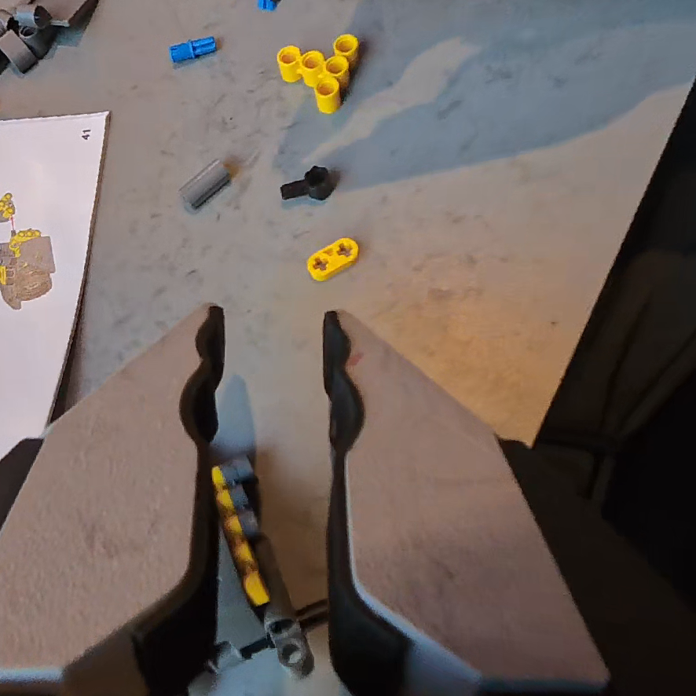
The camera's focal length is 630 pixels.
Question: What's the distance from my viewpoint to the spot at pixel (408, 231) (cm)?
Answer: ~19.1 centimeters

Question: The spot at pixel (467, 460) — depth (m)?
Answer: ~0.092 meters

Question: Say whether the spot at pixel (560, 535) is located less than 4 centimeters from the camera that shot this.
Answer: nope

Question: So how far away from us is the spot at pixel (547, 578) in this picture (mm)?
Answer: ~76 millimeters

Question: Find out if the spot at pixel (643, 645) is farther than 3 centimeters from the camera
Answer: yep

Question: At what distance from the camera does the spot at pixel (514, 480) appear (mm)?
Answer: ~89 millimeters

